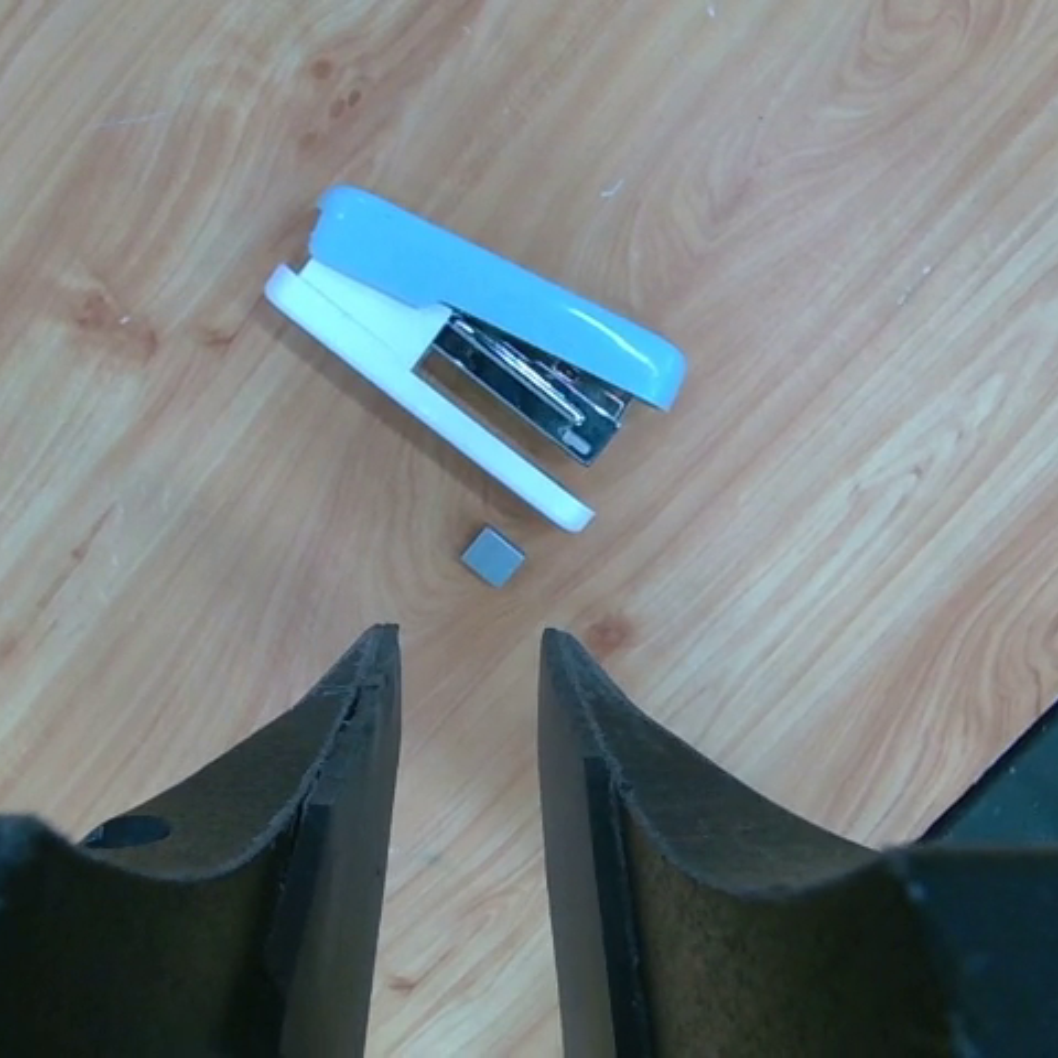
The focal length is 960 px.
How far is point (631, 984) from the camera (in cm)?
6.7
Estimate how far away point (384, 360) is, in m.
0.242
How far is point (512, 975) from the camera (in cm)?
30.2
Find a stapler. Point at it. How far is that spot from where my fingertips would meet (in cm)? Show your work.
Where the fingertips would meet: pixel (466, 650), depth ≈ 14.9 cm
Stapler: pixel (402, 292), depth ≈ 23.9 cm
Forward = object depth − fingertip depth = 23.9 − 14.9 = 9.0 cm
Right of the fingertips ≈ -1.7 cm
Down from the fingertips ≈ -7.9 cm
Total distance = √(forward² + right² + down²) = √(9.0² + (-1.7)² + (-7.9)²) = 12.1 cm
